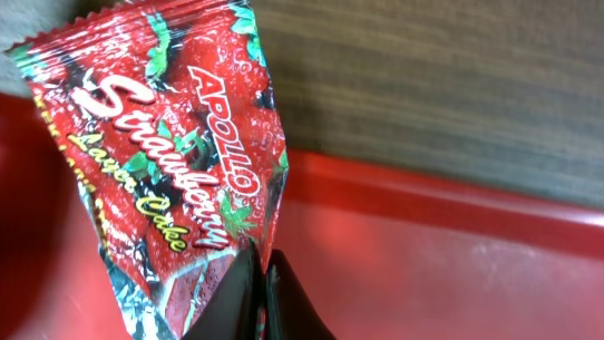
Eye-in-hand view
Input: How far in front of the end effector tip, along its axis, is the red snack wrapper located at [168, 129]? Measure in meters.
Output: 0.010 m
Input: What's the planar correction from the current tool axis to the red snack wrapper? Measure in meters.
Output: left by 0.022 m; up by 0.035 m
